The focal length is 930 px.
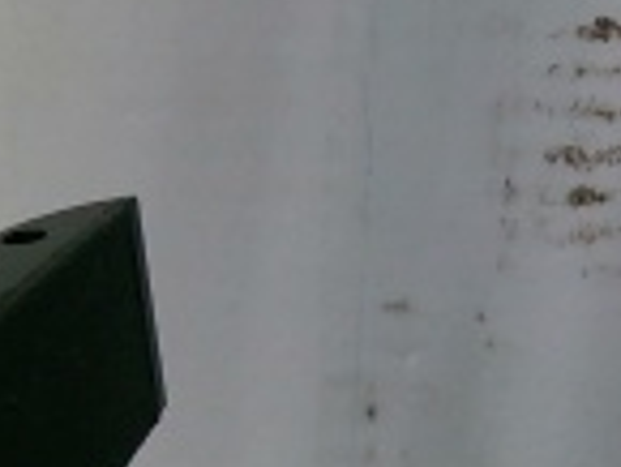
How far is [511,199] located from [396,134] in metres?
0.036

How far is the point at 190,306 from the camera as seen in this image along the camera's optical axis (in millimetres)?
274

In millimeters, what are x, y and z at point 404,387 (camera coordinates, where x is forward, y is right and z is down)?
(266, 27, 44)

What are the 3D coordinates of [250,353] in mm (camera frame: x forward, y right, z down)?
(273, -15, 34)

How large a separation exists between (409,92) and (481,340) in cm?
7.2

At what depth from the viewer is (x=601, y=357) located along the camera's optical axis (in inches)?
9.98

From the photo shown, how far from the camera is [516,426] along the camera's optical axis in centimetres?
26.2

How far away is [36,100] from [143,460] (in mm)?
105

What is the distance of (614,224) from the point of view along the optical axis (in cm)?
24.7

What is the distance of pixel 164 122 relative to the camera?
0.267 meters

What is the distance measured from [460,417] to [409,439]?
0.016 meters

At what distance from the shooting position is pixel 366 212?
260 millimetres

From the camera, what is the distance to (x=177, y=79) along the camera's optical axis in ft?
0.866

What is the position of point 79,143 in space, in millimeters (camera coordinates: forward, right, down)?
(272, -61, -25)

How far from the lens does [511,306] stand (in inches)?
10.09

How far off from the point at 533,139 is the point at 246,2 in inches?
3.36

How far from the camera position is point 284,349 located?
0.271m
